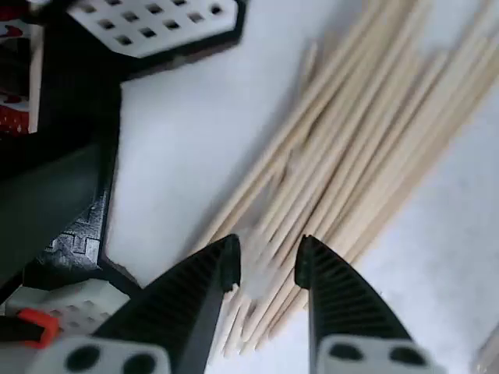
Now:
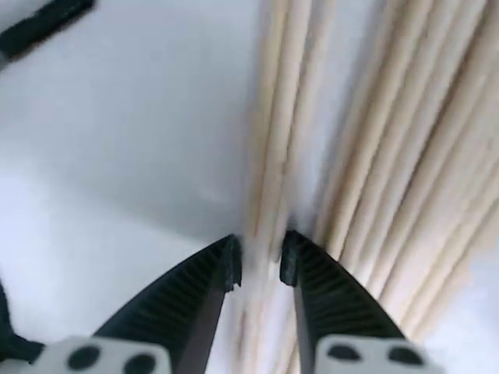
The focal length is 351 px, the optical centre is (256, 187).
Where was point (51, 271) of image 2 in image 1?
[153, 215]
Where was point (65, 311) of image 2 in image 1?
[151, 248]
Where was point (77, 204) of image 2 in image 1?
[190, 168]
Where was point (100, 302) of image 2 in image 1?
[179, 244]
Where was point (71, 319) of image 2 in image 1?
[153, 255]
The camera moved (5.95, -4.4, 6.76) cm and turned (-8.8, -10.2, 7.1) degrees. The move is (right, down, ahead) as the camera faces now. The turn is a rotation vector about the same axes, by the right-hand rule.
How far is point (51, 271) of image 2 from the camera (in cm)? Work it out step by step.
Match in image 1: (153, 215)
Lens distortion: small
Without the rotation = (153, 215) rotated by (8.8, 10.2, -7.1) degrees = (219, 169)
Disparity in x = 219 - 51 = 168 px
Pixels from centre = 219 - 256 = -37 px
Depth = (focal length * move right - pixels from centre * move ahead) / disparity = (351 * 5.95 - (-37) * 6.76) / 168 = (2088.45 - (-250.12)) / 168 = 2338.57 / 168 = 13.9 cm
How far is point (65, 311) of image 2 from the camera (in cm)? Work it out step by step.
Match in image 1: (151, 248)
Lens distortion: small
Without the rotation = (151, 248) rotated by (8.8, 10.2, -7.1) degrees = (222, 200)
Disparity in x = 222 - 65 = 157 px
Pixels from centre = 222 - 256 = -34 px
Depth = (focal length * move right - pixels from centre * move ahead) / disparity = (351 * 5.95 - (-34) * 6.76) / 157 = (2088.45 - (-229.84)) / 157 = 2318.29 / 157 = 14.8 cm
